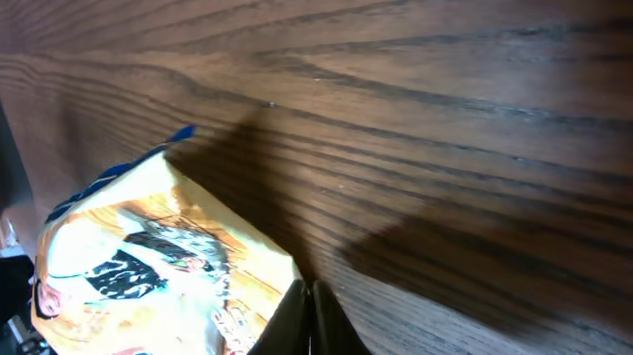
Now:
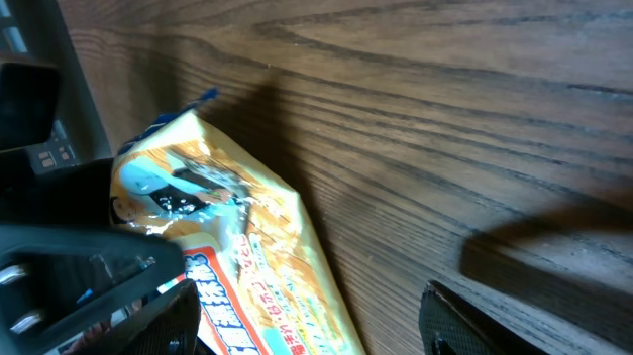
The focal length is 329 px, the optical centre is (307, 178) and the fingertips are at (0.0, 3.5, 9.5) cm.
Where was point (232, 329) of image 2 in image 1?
out of view
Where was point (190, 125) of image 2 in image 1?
[156, 175]
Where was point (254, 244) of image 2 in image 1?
[240, 325]
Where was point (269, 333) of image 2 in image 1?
out of view
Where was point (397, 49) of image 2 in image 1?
[477, 90]
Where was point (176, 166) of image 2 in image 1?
[131, 230]
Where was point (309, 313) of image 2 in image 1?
out of view
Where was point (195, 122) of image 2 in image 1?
[164, 170]
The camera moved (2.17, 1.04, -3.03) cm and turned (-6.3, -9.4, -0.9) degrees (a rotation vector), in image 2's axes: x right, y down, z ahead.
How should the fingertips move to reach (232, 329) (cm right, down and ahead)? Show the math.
Match in image 1: out of view, so can't triangulate
Depth ≈ 17.5 cm
Right of the camera = (x − centre x) × depth / focal length = (232 − 307) × 17.5 / 329 = -4.0 cm
Down from the camera = (y − centre y) × depth / focal length = (329 − 178) × 17.5 / 329 = 8.0 cm
Offset = (right, down, depth) − fingertips = (-4.0, 8.0, 17.5) − (0.0, 3.5, 9.5) = (-4.0, 4.5, 8.0) cm
Between the fingers? no
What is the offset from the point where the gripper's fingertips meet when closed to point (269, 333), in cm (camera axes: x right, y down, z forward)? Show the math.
Match in image 1: out of view, so can't triangulate
Depth ≈ 16.6 cm
Right of the camera = (x − centre x) × depth / focal length = (269 − 307) × 16.6 / 329 = -1.9 cm
Down from the camera = (y − centre y) × depth / focal length = (333 − 178) × 16.6 / 329 = 7.8 cm
Offset = (right, down, depth) − fingertips = (-1.9, 7.8, 16.6) − (0.0, 3.5, 9.5) = (-1.9, 4.3, 7.1) cm
Between the fingers? no
